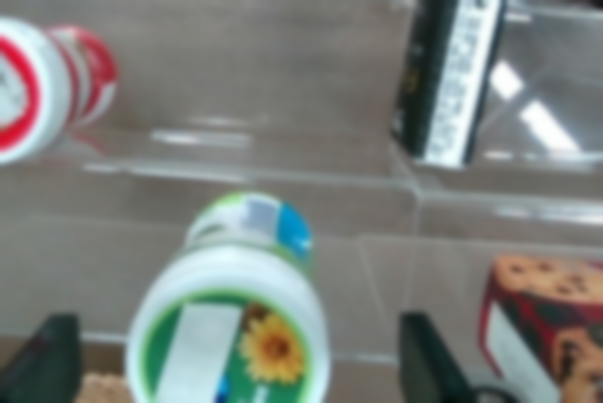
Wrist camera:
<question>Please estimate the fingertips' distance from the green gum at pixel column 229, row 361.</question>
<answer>1.5 centimetres.</answer>
